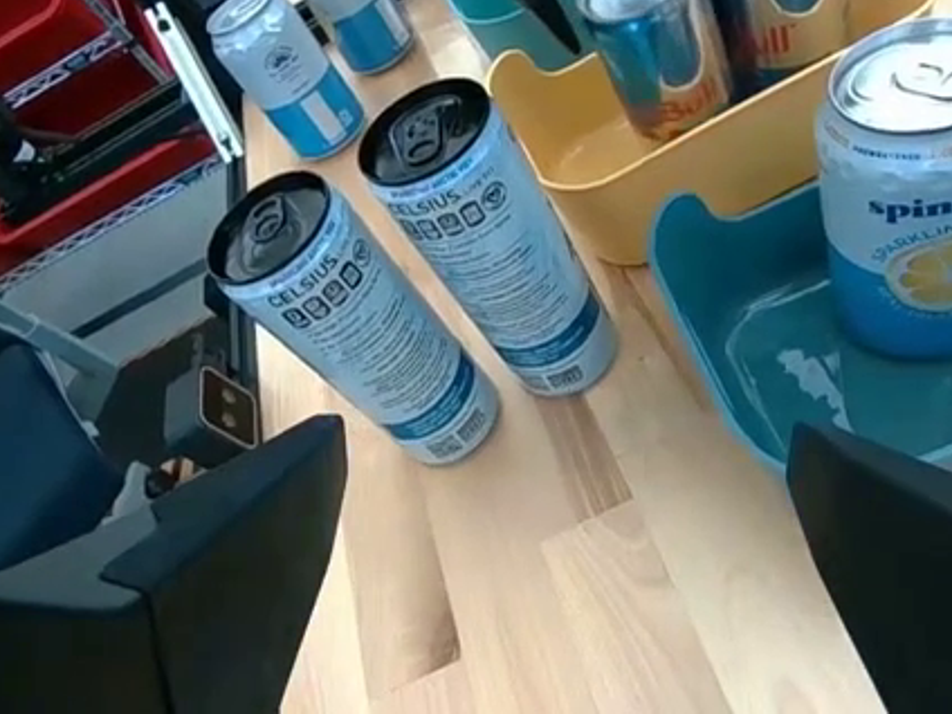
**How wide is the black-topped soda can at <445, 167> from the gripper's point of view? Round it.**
Around 5 cm, I'd say.

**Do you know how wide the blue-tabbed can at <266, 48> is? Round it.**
Close to 6 cm.

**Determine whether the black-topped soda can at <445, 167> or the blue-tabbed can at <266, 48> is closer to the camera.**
The black-topped soda can sits closer.

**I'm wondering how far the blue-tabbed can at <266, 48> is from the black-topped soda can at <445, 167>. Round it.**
They're about 32 cm apart.

